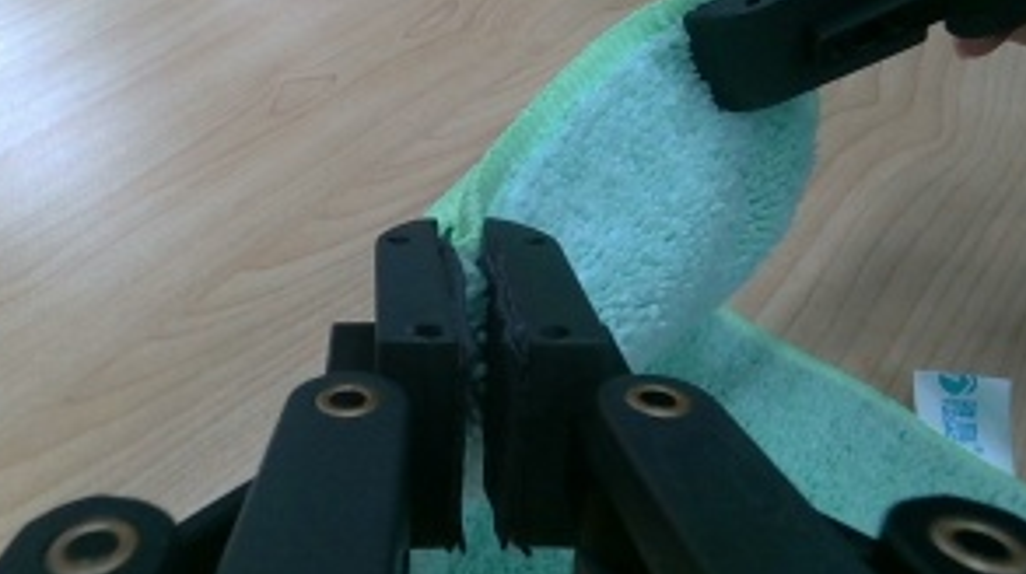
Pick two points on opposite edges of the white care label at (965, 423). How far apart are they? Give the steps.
True size ~ 2.2 cm
Edges: (933, 423), (1010, 423)
Apparent size = 1010 - 933 = 77 px
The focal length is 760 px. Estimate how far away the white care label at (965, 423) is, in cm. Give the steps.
Distance from the camera = focal length * true size / apparent size = 760 * 2.2 / 77 = 21.7 cm
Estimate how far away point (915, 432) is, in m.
0.20
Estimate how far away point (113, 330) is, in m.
0.22
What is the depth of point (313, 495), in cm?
6.0
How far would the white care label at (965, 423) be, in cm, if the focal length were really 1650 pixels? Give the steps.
Distance from the camera = focal length * true size / apparent size = 1650 * 2.2 / 77 = 47.1 cm
